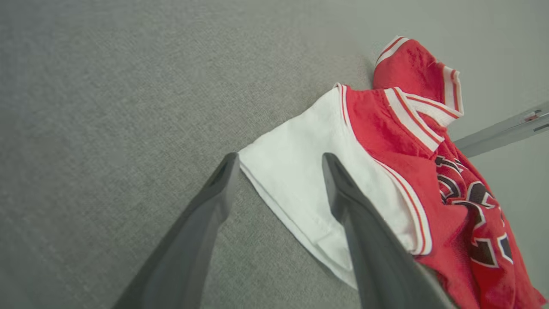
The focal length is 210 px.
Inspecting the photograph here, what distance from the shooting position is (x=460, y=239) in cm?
20.5

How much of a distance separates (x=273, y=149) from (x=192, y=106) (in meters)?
0.064

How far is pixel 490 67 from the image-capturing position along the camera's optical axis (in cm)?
50.6

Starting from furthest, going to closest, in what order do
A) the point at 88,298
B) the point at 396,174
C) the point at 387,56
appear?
the point at 387,56 → the point at 396,174 → the point at 88,298

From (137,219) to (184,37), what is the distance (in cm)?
13.7

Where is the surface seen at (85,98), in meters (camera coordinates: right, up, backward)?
(-0.109, 0.029, -0.117)

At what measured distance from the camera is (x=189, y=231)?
6.5cm

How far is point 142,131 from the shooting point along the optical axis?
124 mm

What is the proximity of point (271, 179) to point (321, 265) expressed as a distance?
0.067 metres

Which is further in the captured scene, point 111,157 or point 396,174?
point 396,174

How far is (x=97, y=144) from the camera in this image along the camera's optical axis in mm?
113

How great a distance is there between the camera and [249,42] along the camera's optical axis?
198mm

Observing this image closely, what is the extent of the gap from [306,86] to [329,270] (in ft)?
0.519

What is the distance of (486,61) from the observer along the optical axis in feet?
1.654

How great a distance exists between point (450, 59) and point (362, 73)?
1.525 feet

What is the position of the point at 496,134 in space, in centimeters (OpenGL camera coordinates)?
(63.8, 4.1, -57.1)

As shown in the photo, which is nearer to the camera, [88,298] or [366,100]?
[88,298]

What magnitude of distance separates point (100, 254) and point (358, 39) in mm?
410

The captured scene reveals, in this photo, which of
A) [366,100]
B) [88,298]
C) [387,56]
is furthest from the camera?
[387,56]

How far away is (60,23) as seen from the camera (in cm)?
12.6

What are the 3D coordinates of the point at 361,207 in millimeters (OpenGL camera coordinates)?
(31, -21, -73)

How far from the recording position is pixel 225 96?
0.157 metres
